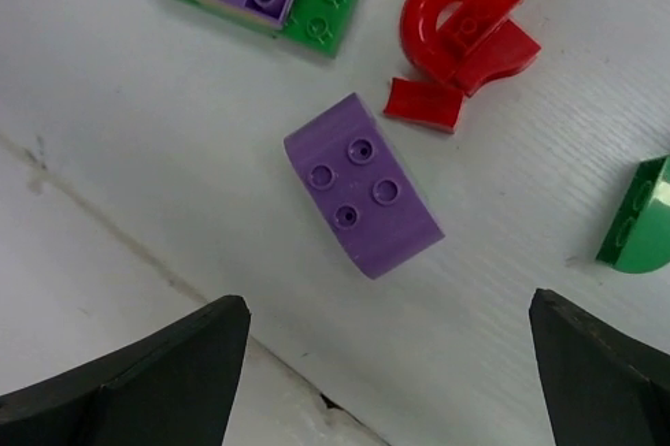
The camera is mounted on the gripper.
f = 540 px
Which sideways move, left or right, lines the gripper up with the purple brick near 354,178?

Left.

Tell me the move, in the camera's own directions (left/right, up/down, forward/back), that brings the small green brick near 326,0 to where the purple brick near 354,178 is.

Right 15 millimeters / down 76 millimeters / back 35 millimeters.

